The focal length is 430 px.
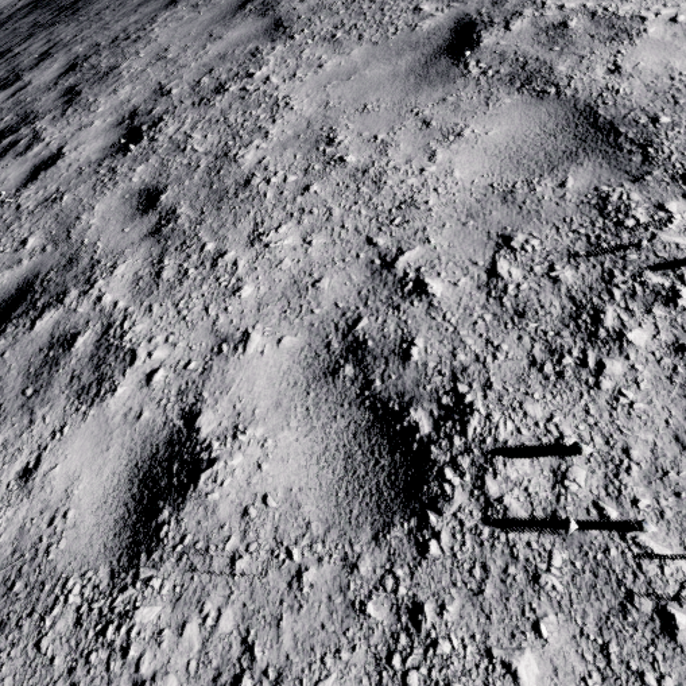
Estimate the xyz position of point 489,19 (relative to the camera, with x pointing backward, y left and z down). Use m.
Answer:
(-3.57, -1.23, -2.71)

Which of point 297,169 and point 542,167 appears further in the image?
point 297,169

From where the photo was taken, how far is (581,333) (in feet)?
5.98

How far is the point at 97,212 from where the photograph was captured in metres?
3.41

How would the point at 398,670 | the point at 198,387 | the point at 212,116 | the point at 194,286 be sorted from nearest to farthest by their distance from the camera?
the point at 398,670 < the point at 198,387 < the point at 194,286 < the point at 212,116

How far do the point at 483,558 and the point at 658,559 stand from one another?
0.52 meters

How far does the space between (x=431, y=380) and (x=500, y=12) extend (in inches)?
140

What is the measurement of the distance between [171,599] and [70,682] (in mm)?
412

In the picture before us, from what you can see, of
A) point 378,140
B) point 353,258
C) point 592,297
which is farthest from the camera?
point 378,140

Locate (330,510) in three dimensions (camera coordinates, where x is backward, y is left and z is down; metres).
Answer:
(-1.67, 0.05, 0.64)

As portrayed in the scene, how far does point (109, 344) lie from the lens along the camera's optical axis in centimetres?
247

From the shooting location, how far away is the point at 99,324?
259cm

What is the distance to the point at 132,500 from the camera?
1.89m

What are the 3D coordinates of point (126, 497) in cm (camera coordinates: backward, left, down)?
(-190, 95, 68)

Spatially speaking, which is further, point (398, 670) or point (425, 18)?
point (425, 18)

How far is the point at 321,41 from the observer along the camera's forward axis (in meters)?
4.27

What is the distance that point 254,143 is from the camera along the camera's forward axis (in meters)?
3.38

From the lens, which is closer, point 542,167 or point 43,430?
point 43,430

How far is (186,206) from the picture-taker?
10.1 ft

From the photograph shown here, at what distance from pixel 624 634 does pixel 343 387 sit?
4.10 feet

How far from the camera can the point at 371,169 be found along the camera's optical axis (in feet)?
9.21

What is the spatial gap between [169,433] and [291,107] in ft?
9.44

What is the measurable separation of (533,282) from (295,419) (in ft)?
4.17
